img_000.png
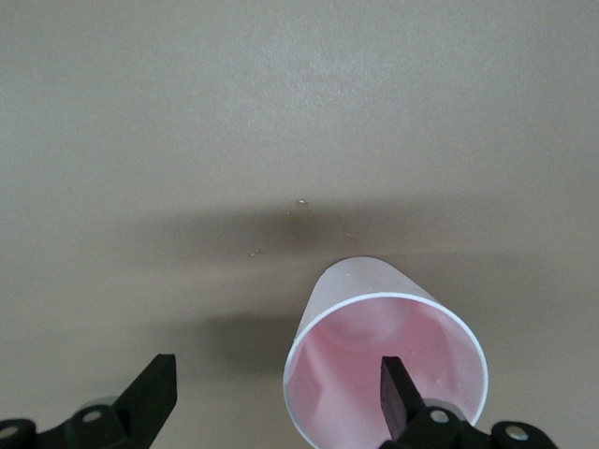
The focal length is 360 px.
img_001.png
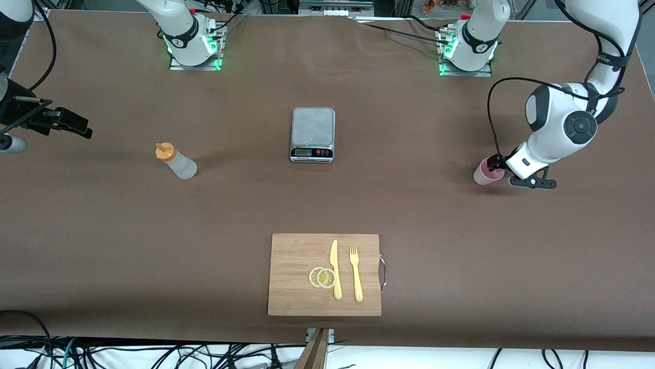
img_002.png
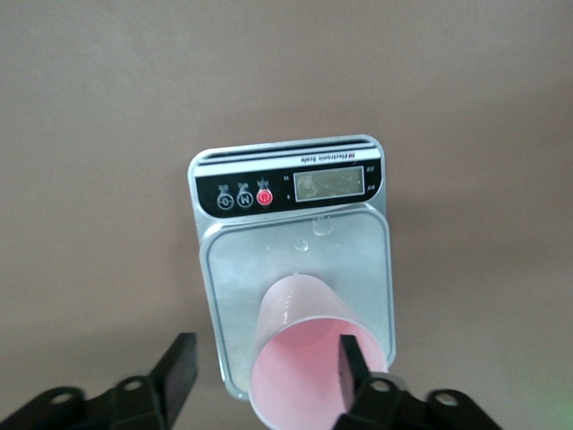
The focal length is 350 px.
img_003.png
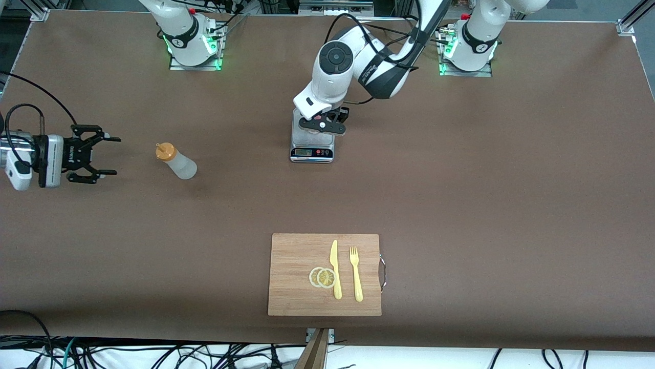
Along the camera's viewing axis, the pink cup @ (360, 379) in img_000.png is 19.2 cm out.
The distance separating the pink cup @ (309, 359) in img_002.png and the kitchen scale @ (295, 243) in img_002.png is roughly 8.0 cm.
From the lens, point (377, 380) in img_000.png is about 19.1 cm away.
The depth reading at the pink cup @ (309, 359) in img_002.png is 22.9 cm.
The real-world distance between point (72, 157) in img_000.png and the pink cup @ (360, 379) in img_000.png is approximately 19.9 cm.
